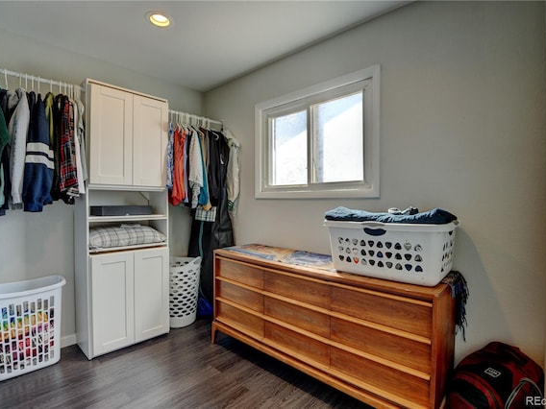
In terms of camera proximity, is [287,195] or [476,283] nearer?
[476,283]

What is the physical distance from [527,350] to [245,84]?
287 cm

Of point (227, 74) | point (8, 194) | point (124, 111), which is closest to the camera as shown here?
point (8, 194)

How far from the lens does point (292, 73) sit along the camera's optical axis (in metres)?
2.43

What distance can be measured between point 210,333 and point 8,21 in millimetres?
2793

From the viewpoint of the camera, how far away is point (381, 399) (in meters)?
1.39

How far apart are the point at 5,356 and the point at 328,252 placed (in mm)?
2255

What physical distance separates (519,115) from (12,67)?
330 centimetres

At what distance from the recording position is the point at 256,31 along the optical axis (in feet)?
6.84

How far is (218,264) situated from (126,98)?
5.00ft

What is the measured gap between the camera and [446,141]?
1.62 metres

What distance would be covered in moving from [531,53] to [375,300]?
4.73 feet

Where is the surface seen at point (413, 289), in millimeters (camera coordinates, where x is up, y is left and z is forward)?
(-398, -659, 1307)

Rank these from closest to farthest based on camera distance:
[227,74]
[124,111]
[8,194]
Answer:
[8,194], [124,111], [227,74]

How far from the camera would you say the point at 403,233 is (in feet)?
4.43

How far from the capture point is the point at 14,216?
2.14 meters

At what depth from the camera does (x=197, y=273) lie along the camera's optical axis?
9.14 ft

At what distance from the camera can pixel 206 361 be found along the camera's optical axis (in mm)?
2104

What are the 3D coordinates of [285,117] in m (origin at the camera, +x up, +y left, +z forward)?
(0.79, -0.11, 2.59)

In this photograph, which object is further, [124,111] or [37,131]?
[124,111]

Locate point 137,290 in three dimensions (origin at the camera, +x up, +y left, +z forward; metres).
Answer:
(-0.70, 1.10, 2.35)

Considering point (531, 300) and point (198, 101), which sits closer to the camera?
point (531, 300)

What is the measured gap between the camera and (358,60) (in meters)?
2.01
